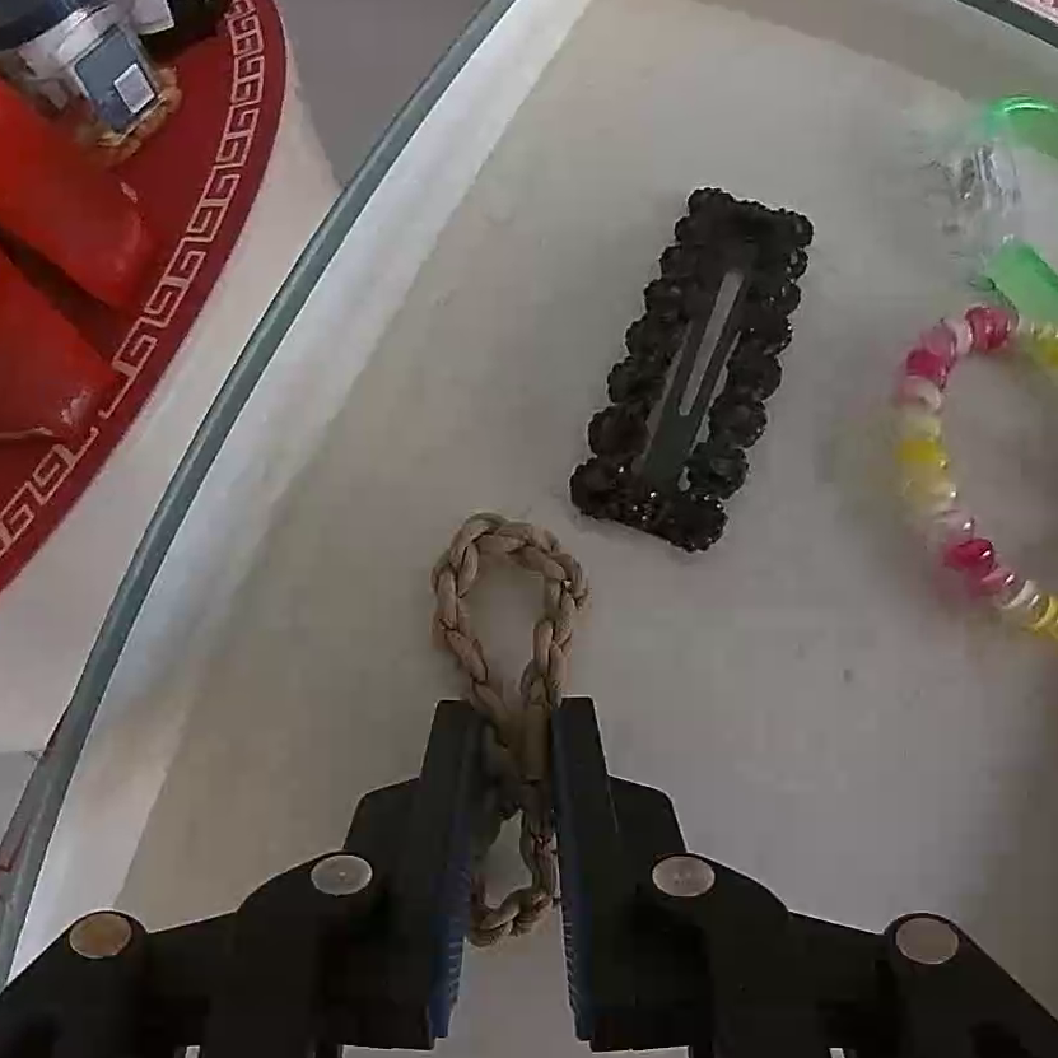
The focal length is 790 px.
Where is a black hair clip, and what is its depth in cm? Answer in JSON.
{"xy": [726, 292], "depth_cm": 14.4}
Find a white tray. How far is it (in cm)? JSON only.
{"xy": [846, 733], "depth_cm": 12.5}
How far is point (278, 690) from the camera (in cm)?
13.4
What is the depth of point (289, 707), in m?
0.13
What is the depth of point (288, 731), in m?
0.13
